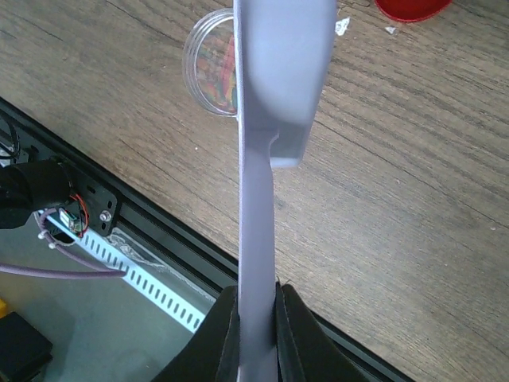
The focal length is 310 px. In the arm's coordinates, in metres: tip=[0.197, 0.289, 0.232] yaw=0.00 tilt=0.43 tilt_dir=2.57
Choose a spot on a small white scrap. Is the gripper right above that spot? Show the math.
Small white scrap: at (342, 24)
Where the gripper would land: (341, 183)
Offset right in the image ~ -0.007 m
Offset up in the image ~ 0.139 m
Image right, in the arm's axes = (cos(yaw), sin(yaw)) = (cos(0.00), sin(0.00)) = (1.000, 0.000)
Image up, in the arm's axes = (-sin(yaw), cos(yaw)) = (0.000, 1.000)
Move = offset right * image right + offset up * image up = -0.007 * (1.000, 0.000) + 0.139 * (0.000, 1.000) = (-0.007, 0.139) m
New position = tip + move = (0.197, 0.289) + (-0.007, 0.139) = (0.190, 0.428) m
Distance to move = sqrt((-0.007)**2 + 0.139**2) = 0.139 m
Lined up (within 0.02 m)? 0.139 >= 0.02, so no
